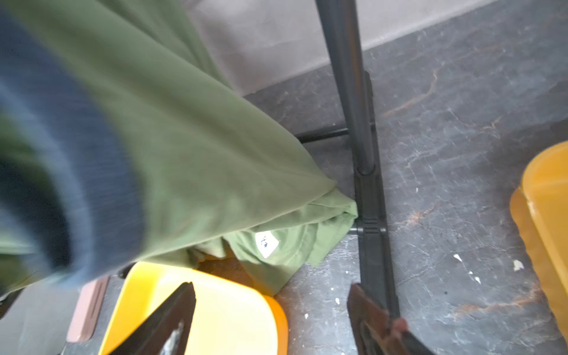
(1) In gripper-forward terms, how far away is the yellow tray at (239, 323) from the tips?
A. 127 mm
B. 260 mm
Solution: A.
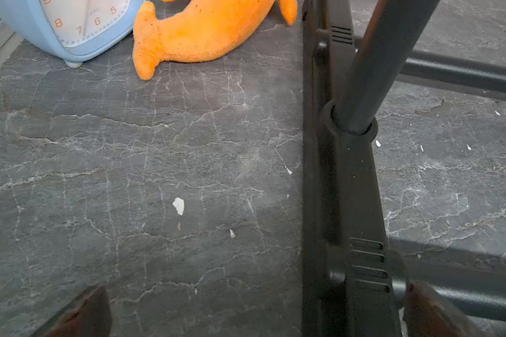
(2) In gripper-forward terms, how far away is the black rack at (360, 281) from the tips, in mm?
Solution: 22 mm.
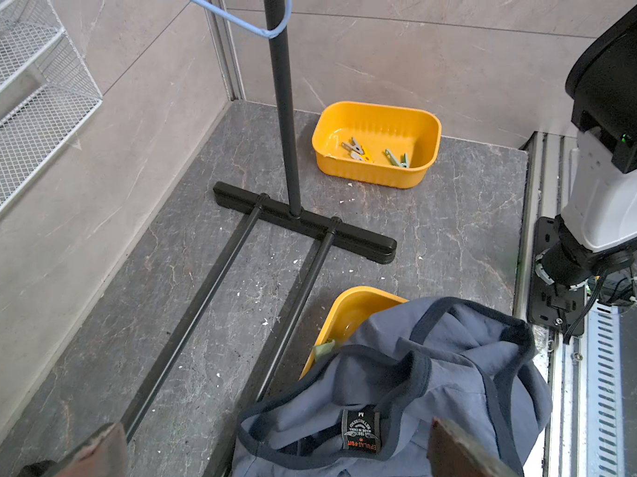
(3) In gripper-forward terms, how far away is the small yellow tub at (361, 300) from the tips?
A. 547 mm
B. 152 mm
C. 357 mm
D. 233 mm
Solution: C.
